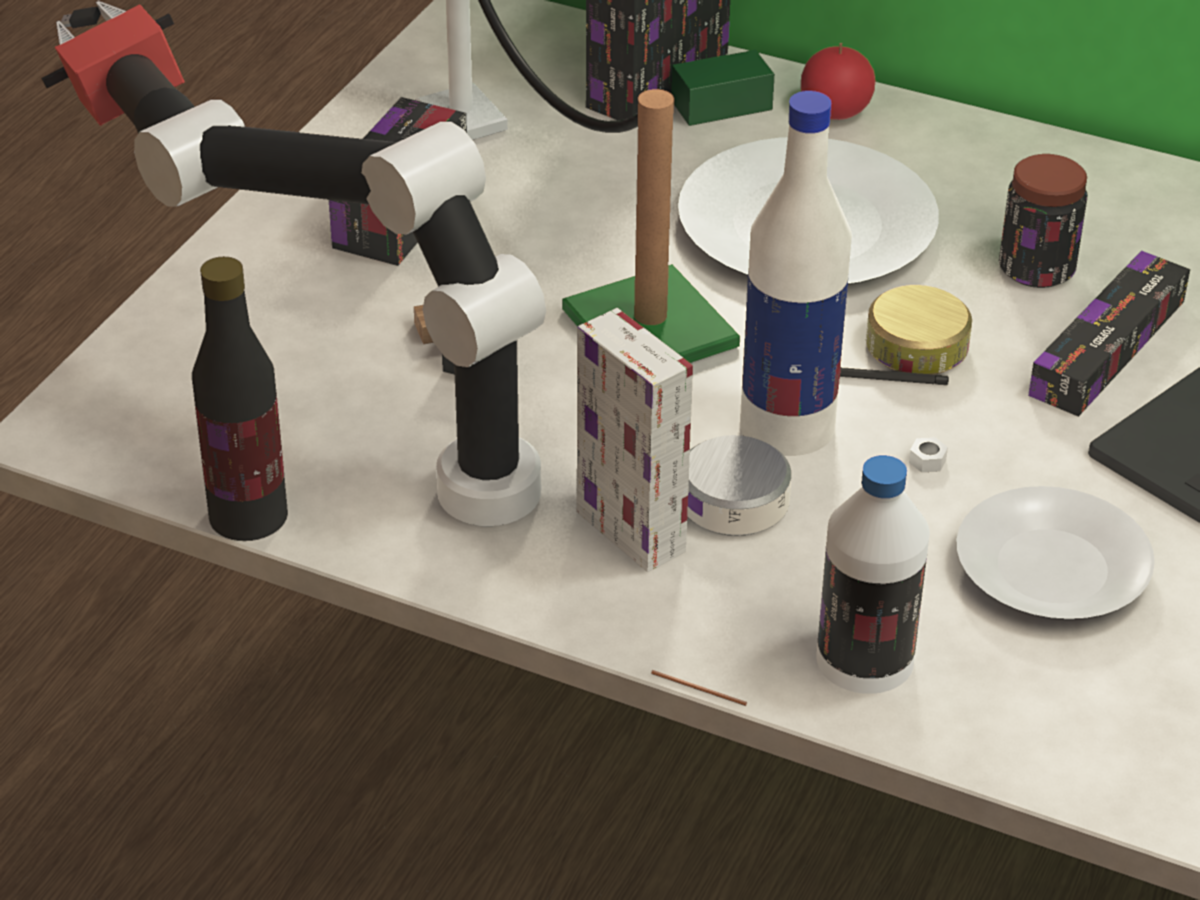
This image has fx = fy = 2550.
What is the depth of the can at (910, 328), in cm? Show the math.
Real size ≈ 8.4 cm
Endpoints: (867, 324), (970, 334)
Size in pixels = √((970 - 867)² + (334 - 324)²) = 103 px
Distance = focal length · real size / size in pixels = 2550 · 8.4 / 103 = 208.0 cm
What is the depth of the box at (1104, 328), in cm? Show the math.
Real size ≈ 5.5 cm
Endpoints: (1084, 309), (1134, 355)
Size in pixels = √((1134 - 1084)² + (355 - 309)²) = 68 px
Distance = focal length · real size / size in pixels = 2550 · 5.5 / 68 = 206.2 cm
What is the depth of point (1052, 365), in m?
2.031
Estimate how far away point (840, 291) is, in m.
1.914
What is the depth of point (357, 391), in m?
2.056
